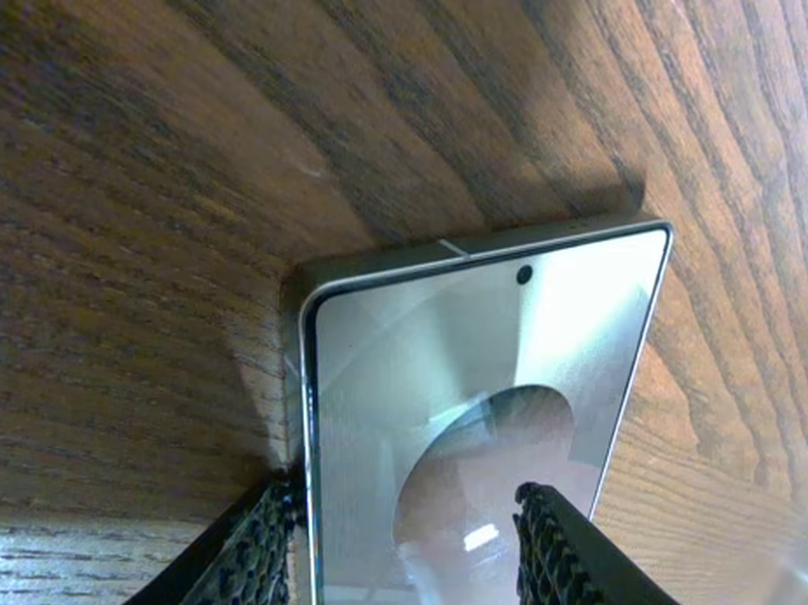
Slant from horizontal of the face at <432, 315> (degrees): 4
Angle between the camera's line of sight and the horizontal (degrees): 48
